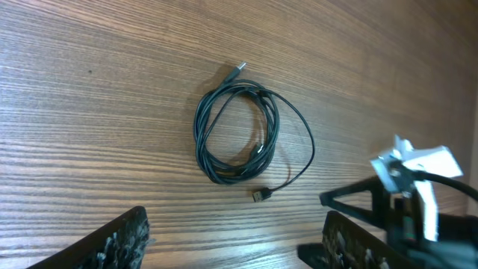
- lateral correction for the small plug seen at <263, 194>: right
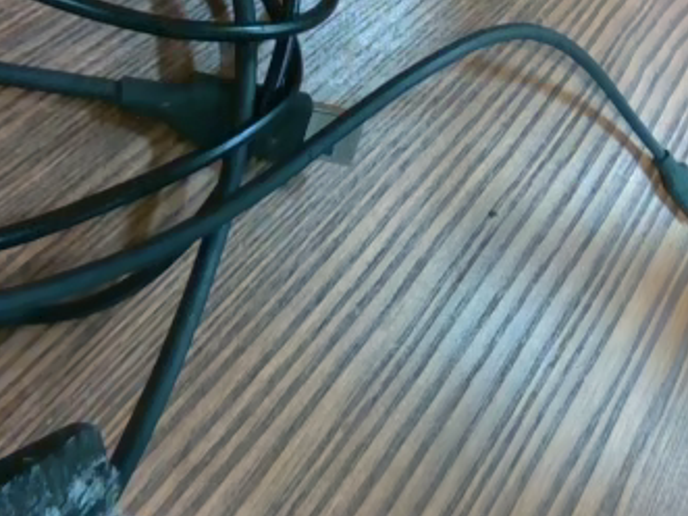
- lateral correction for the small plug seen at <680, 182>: right
